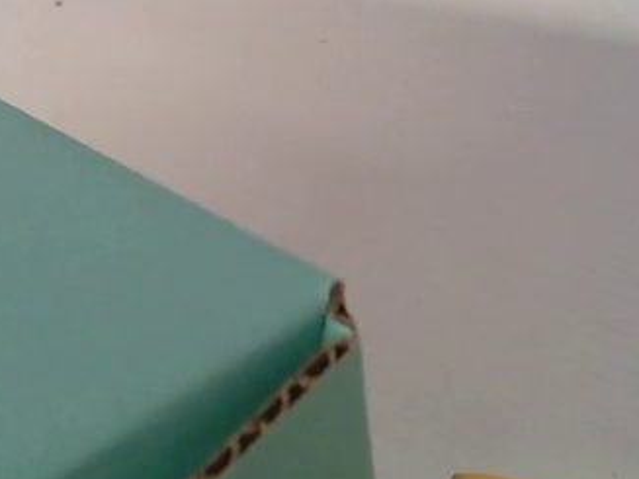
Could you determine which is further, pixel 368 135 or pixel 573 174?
pixel 368 135

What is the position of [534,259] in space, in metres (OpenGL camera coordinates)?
(0.067, -0.006, -0.244)

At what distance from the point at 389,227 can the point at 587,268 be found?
0.07 metres

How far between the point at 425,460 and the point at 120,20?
0.28 m

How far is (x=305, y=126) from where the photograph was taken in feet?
1.02

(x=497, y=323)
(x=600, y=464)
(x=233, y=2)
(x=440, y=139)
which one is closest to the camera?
(x=600, y=464)

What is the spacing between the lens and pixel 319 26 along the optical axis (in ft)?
1.08

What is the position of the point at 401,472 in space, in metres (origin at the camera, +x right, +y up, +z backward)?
(0.024, -0.070, -0.234)

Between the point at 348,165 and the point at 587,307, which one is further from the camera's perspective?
the point at 348,165

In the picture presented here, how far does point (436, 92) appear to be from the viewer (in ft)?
0.94

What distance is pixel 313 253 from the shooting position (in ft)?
0.92

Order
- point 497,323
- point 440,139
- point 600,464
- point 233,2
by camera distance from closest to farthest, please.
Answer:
point 600,464 < point 497,323 < point 440,139 < point 233,2

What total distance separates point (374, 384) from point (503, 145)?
0.304 ft

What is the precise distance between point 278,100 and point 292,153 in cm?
3.0

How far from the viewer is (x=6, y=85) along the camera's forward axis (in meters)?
0.42

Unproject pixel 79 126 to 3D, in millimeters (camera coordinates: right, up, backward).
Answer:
(-122, 57, -377)

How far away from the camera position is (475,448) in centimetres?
22.7

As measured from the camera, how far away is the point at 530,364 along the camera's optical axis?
0.757 feet

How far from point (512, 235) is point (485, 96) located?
5.7cm

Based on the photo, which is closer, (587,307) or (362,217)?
(587,307)

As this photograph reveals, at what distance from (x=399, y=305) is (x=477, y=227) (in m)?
0.04

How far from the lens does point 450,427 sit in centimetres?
23.3

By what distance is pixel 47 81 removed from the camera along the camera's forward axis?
16.05 inches
